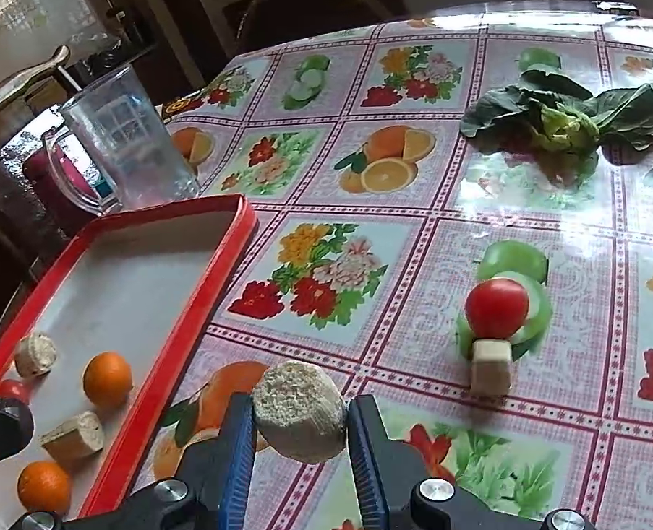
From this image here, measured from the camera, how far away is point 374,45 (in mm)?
450

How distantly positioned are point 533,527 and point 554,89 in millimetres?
348

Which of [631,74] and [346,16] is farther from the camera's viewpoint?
[346,16]

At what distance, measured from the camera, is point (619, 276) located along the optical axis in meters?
0.21

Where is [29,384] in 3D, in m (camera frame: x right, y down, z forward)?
(-0.246, 0.097, 0.300)

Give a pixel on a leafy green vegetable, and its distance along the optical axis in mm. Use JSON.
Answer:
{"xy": [570, 120], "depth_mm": 268}

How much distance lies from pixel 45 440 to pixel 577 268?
326mm

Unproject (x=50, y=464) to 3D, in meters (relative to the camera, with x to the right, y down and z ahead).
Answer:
(-0.159, 0.114, 0.202)

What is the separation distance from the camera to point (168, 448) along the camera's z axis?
0.727 ft

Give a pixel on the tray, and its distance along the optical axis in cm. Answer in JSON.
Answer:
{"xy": [208, 293], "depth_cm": 27.6}

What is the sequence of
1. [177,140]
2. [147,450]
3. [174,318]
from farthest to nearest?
[177,140] → [174,318] → [147,450]

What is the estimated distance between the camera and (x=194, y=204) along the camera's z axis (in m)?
0.35

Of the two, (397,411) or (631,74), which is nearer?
(397,411)

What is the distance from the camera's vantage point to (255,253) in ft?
1.07

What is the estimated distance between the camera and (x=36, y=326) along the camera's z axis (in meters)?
0.34

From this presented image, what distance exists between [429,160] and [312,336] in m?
0.17

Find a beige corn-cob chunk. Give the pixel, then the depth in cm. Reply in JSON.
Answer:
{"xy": [300, 421], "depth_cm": 10.9}

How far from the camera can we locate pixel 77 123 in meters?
0.35

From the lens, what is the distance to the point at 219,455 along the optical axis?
0.284ft

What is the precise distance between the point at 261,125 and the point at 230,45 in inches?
62.25

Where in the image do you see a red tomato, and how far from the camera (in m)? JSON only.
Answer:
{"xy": [497, 307], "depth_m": 0.190}
